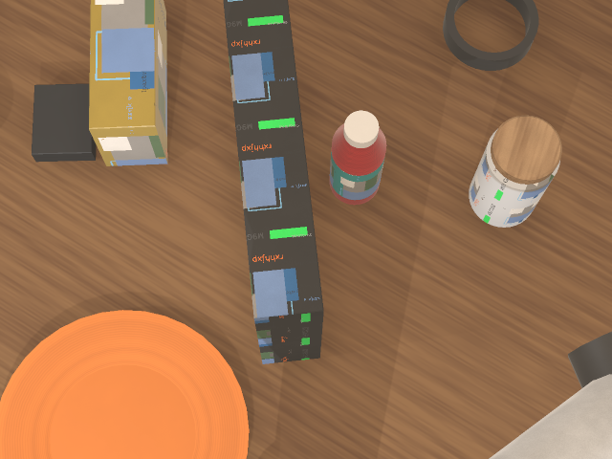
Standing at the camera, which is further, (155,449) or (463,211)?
(463,211)

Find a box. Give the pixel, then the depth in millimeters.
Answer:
(61, 123), 1106 millimeters

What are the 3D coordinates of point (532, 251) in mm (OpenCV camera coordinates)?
(217, 22, 1092)

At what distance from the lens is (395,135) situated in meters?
1.13

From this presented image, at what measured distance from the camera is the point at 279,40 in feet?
3.08

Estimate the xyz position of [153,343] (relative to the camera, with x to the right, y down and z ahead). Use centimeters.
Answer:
(-14.1, 10.6, 105.4)

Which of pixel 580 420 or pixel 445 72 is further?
pixel 445 72

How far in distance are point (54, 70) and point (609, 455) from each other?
68.9cm

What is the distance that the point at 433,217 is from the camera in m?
1.10

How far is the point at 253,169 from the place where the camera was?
2.975ft

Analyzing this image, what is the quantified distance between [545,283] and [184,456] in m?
0.38

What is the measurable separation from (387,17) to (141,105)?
28.9cm

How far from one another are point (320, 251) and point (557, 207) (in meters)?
0.23

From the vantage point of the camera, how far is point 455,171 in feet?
3.66

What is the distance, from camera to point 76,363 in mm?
1050

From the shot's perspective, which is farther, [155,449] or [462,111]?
[462,111]

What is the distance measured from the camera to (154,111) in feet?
3.37

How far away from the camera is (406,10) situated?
1.17 metres
